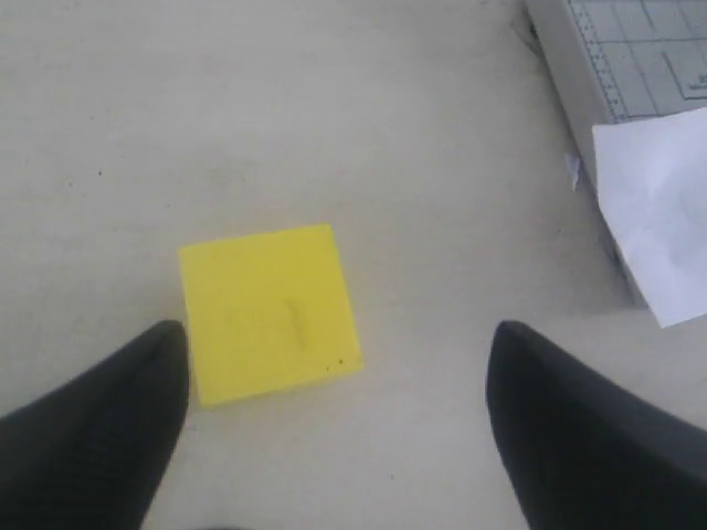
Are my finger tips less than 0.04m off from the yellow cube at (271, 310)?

No.

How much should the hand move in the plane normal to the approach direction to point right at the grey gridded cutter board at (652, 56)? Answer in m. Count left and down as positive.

[-0.173, -0.060]

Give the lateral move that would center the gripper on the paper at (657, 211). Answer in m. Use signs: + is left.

-0.152

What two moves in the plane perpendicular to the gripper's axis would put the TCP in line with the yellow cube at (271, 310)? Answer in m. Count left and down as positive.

[0.032, 0.023]

